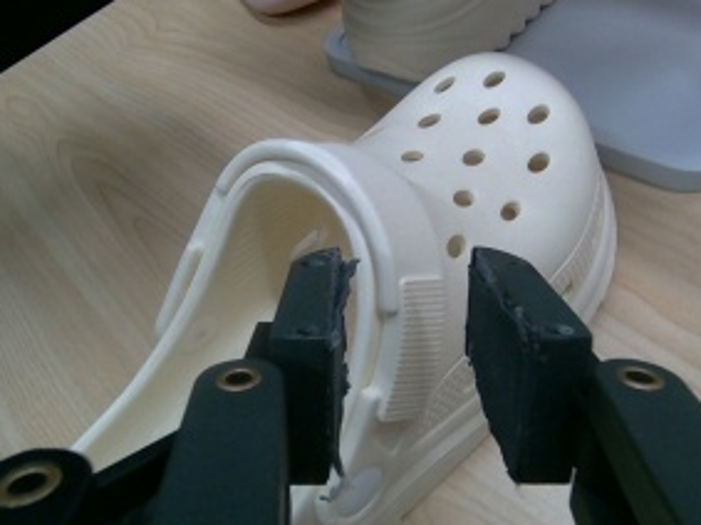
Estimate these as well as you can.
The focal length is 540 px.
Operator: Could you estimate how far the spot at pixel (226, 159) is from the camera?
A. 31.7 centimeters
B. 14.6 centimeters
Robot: A
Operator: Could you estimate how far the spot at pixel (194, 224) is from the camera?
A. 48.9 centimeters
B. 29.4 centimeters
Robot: B
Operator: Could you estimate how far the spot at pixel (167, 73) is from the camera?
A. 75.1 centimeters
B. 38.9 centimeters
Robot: B
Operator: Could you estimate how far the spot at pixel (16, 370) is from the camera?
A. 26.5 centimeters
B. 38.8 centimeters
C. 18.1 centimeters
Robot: A
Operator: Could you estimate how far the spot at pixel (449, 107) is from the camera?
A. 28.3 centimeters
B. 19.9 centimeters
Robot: B
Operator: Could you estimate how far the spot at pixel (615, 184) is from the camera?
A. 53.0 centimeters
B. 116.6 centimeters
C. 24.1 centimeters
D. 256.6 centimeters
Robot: C
